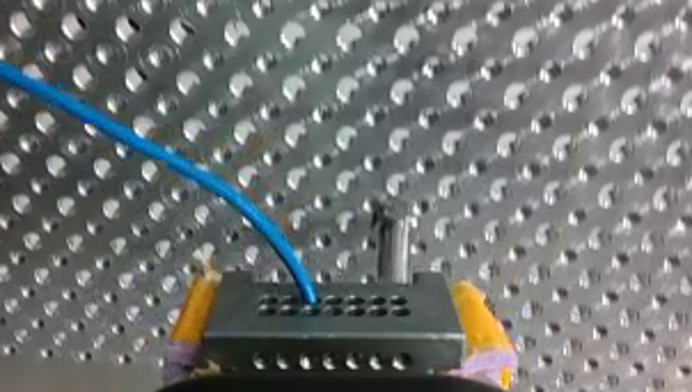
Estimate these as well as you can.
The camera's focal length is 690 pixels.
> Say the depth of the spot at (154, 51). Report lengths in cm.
Approximately 25.2 centimetres.
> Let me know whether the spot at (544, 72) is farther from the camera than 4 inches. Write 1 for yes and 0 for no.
1
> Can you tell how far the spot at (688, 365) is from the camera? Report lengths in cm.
Estimated at 30.5 centimetres.
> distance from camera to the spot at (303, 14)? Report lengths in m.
Depth: 0.238 metres.
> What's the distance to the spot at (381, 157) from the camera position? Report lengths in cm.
Around 26.5 centimetres.
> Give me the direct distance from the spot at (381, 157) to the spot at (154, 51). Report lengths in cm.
I'd say 9.3 centimetres.
